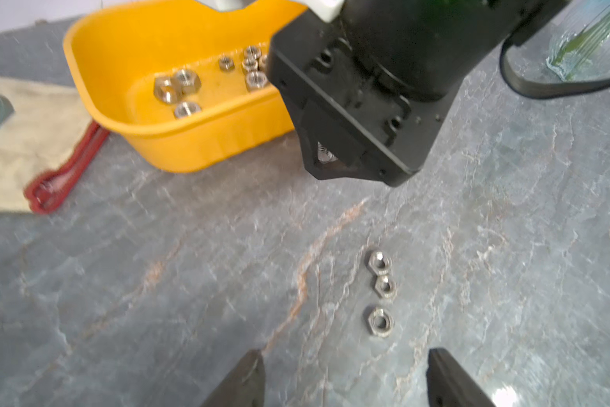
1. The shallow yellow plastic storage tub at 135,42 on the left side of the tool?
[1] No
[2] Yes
2
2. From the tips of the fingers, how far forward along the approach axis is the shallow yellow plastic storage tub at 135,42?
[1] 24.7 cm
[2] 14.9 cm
1
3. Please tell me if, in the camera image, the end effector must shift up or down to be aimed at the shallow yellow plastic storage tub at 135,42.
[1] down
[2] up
2
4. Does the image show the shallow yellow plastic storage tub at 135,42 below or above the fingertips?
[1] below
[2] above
2
